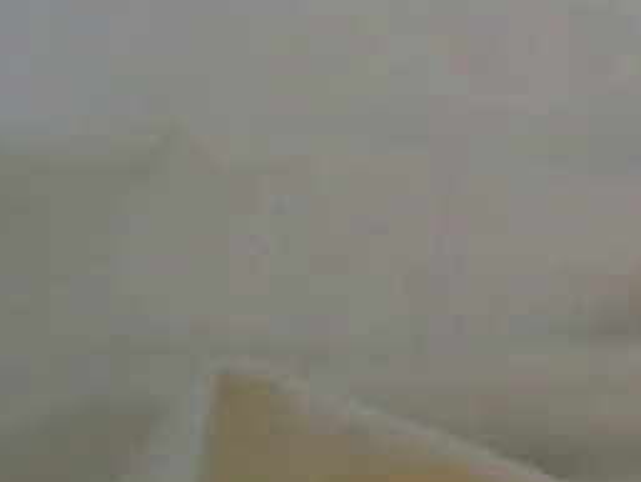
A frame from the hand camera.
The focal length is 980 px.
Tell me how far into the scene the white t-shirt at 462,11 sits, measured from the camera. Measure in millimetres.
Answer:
144
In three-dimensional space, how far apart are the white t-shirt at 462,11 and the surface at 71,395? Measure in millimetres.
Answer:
76
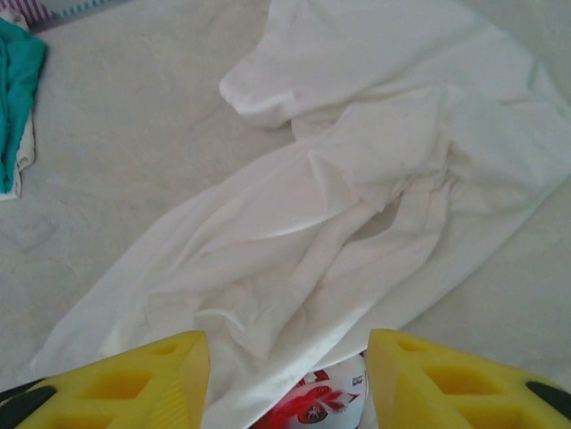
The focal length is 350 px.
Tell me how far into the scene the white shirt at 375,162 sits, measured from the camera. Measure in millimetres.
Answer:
250
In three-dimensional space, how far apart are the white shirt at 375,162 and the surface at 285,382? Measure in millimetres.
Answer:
166
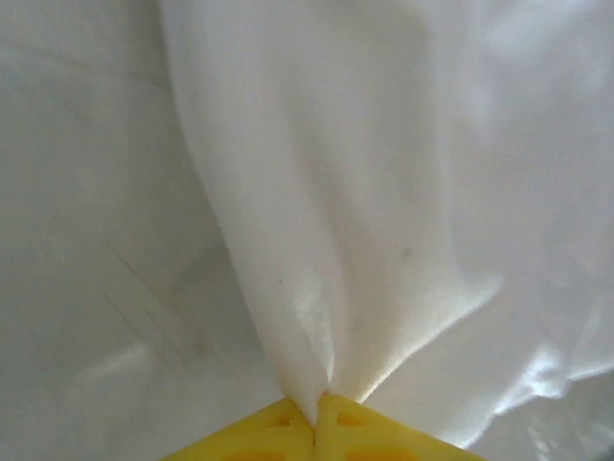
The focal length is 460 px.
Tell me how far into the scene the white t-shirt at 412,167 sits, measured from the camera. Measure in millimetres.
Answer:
142
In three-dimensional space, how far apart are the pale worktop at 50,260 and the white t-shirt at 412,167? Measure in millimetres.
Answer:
101
